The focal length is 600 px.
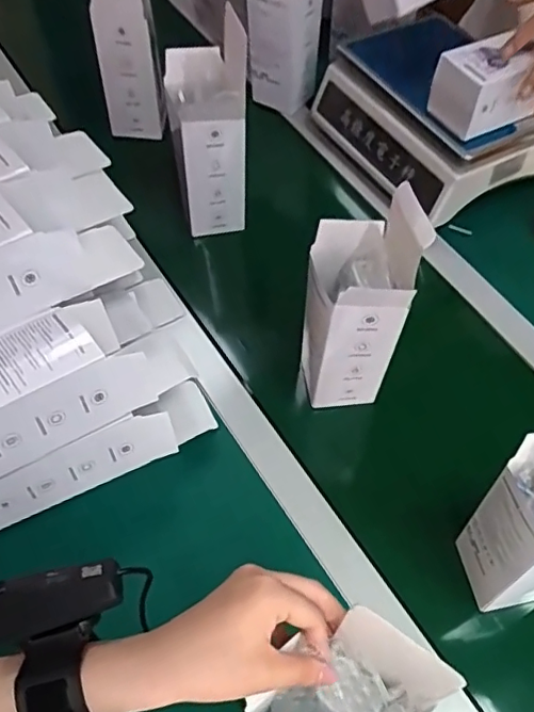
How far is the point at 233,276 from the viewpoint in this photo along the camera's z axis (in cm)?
109.5

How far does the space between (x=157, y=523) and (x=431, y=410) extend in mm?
705

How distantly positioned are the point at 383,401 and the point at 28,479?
0.79 m

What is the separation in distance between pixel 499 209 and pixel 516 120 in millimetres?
108

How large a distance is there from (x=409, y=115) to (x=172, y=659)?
0.72m

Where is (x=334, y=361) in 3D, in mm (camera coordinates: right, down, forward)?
(68, 7, 606)

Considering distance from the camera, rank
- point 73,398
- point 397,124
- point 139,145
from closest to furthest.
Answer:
point 73,398 < point 397,124 < point 139,145

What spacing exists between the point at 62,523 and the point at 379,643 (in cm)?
36.9

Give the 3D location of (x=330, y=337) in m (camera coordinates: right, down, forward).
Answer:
(0.062, -0.016, 0.576)

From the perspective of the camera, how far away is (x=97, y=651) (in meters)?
0.32

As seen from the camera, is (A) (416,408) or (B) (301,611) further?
(A) (416,408)

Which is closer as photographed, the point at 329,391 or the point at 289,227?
the point at 329,391

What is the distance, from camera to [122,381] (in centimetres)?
54.2

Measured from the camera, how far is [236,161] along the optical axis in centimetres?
74.0

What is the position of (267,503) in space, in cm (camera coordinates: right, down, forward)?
(0.0, 15.2, 60.4)

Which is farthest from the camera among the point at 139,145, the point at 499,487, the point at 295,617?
the point at 139,145

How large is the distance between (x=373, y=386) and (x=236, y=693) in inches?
15.10

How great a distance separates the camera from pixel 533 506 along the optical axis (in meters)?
0.44

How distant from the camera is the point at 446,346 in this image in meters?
1.11

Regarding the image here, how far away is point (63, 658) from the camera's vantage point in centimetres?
31.9

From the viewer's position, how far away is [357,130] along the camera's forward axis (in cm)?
85.9

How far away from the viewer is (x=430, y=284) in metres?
0.91

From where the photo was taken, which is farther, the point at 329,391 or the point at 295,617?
the point at 329,391
